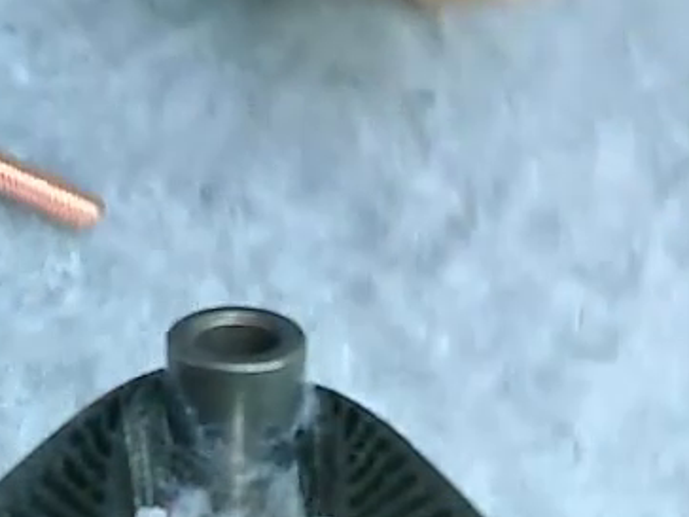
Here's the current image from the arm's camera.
camera range to the point at <229, 59>: 18.6cm.
3D distance between the point at <498, 423> and the point at <347, 2>: 10.6cm.
the point at <80, 95> observed depth: 18.3cm.
range to the point at <258, 190>: 19.3cm.
